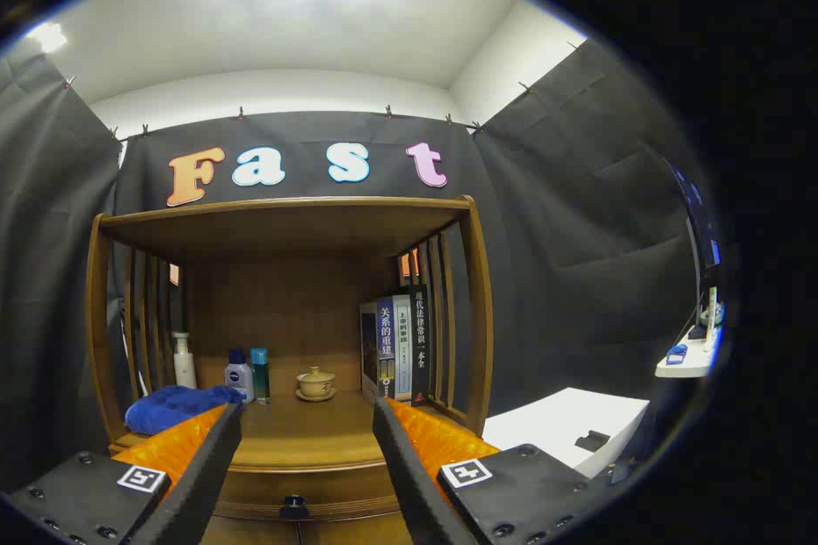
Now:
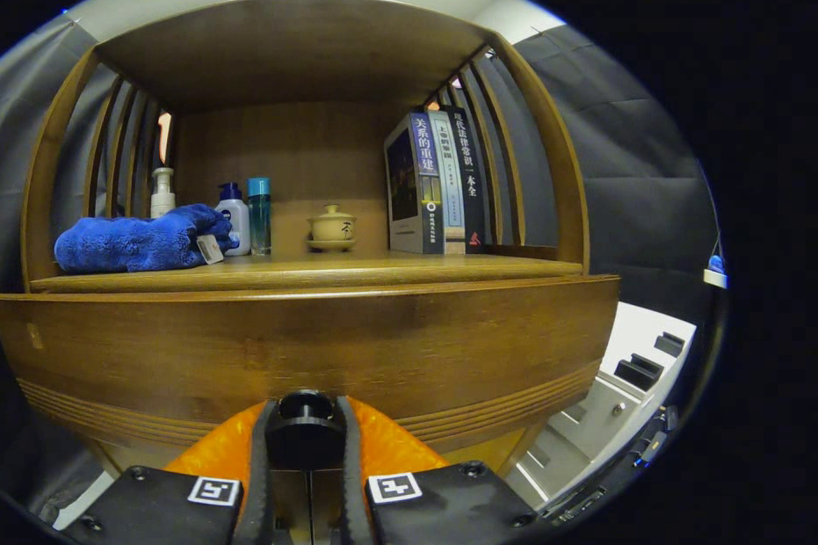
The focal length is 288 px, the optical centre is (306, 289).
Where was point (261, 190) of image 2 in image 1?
[261, 360]
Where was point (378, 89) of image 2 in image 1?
[357, 251]
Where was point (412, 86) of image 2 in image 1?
[388, 247]
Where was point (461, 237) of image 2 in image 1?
[408, 398]
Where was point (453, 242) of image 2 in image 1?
[402, 402]
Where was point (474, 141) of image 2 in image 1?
[429, 316]
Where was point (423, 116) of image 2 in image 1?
[388, 303]
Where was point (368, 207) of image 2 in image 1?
[346, 359]
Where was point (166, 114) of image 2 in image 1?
[174, 267]
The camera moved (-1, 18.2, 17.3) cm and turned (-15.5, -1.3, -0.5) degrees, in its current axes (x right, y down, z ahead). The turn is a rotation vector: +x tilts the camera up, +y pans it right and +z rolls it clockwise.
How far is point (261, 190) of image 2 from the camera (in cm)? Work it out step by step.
Match in image 1: (261, 360)
Lens distortion: too large to triangulate
Depth by eye ~ 42.8 cm
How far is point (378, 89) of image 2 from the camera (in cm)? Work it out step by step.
Match in image 1: (357, 251)
Lens distortion: too large to triangulate
Depth by eye ~ 41.1 cm
